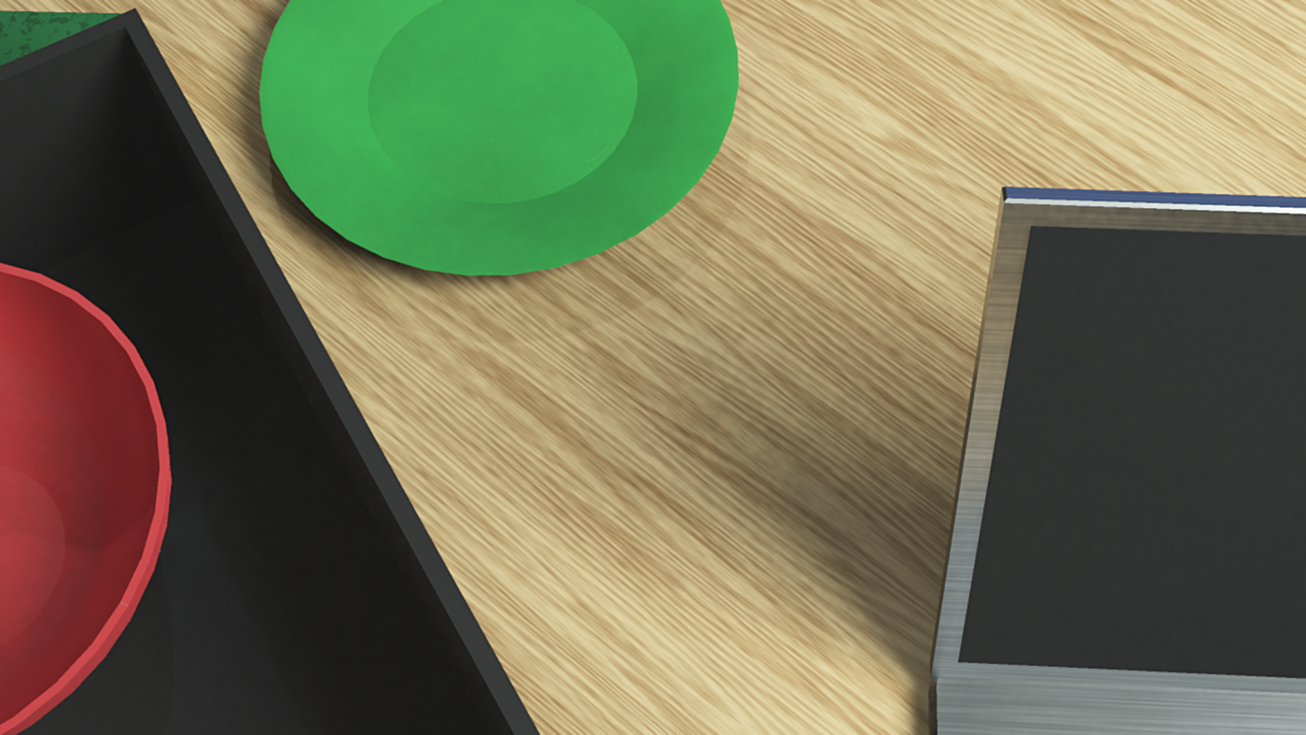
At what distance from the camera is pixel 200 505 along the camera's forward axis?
0.732m

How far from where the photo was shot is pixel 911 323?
76.8 cm

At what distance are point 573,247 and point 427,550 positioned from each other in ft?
0.698

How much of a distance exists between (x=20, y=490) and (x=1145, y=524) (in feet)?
1.304

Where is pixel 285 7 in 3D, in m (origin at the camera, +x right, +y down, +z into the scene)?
(-0.168, -0.165, 0.835)

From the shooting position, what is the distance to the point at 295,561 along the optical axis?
0.719 meters

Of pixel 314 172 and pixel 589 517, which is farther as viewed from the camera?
pixel 314 172

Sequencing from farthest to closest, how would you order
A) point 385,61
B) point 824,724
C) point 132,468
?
point 385,61 > point 824,724 > point 132,468

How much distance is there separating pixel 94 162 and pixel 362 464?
0.708ft

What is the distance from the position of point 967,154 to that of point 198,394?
0.349 m

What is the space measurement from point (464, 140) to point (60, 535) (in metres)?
0.264

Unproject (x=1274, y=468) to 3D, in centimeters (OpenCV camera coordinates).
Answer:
(20.5, 3.3, 60.1)

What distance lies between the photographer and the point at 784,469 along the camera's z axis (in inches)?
29.01

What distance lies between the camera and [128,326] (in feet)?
2.535

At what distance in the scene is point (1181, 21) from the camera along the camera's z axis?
843 millimetres

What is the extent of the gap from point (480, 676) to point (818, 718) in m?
0.163

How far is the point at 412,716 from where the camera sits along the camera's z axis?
687 mm

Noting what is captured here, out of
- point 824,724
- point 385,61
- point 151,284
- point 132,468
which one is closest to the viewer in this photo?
point 132,468

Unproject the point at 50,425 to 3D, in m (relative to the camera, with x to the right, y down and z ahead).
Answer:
(-0.218, 0.021, 0.661)

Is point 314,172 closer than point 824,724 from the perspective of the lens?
No

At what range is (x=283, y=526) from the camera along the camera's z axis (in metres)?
0.726

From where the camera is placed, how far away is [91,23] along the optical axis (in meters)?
0.805
